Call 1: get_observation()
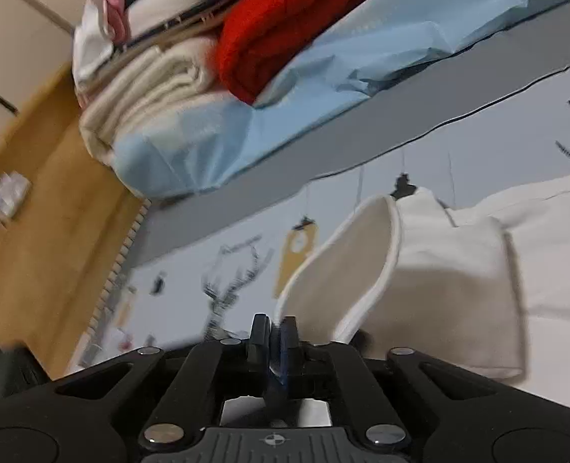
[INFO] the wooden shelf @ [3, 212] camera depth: 93.1 cm
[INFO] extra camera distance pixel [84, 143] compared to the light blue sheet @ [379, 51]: 60.8 cm
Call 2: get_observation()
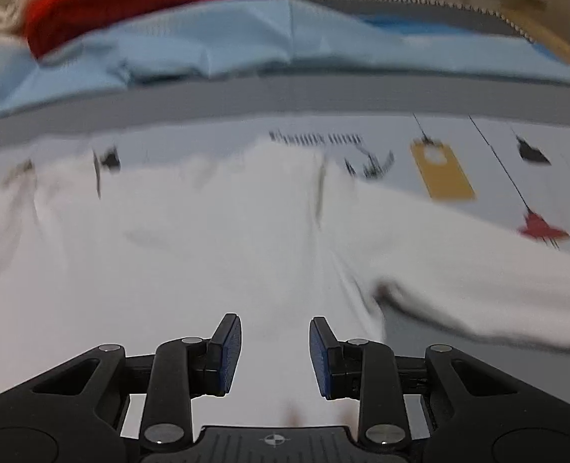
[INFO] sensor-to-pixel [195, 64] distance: 64.9 cm
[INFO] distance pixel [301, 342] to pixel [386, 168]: 25.1 cm
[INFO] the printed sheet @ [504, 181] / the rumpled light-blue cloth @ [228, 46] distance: 53.2 cm
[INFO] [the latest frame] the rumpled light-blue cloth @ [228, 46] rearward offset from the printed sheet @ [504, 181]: 22.8 cm
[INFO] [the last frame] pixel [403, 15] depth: 90.3 cm
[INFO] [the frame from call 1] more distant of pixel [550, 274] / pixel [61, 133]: pixel [61, 133]
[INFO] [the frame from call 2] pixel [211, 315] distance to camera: 31.4 cm
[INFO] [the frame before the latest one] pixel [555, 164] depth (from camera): 29.9 cm
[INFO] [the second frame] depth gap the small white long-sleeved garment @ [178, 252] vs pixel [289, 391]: 10.5 cm
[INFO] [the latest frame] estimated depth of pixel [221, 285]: 33.7 cm
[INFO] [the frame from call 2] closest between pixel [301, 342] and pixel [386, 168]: pixel [301, 342]
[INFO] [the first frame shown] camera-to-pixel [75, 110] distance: 120.2 cm
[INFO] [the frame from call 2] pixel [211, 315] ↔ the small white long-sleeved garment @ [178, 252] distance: 8.6 cm
